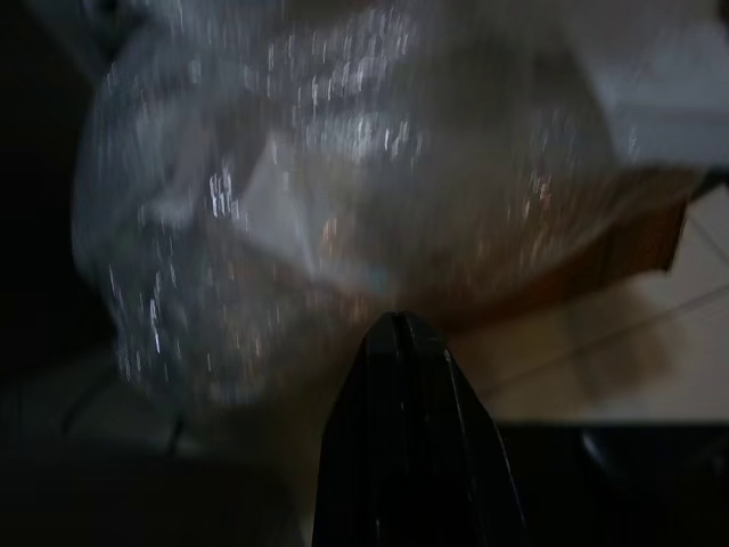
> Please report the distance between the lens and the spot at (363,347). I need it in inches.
Roughly 3.6 inches.
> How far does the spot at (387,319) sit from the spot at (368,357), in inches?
Roughly 0.5 inches.
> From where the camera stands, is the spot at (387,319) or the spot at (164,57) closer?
The spot at (387,319).
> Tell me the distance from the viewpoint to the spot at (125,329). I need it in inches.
Roughly 13.9 inches.
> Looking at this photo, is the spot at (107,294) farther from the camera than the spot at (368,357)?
Yes.
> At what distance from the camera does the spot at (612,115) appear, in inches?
Roughly 12.6 inches.
